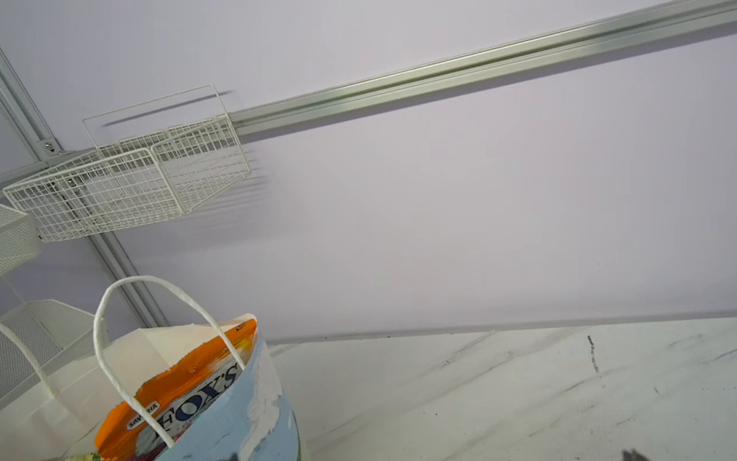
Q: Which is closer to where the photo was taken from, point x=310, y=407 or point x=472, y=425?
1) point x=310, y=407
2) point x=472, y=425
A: 2
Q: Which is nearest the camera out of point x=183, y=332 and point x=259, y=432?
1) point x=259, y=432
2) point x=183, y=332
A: 1
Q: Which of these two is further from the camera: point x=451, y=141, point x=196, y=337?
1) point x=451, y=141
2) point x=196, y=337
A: 1
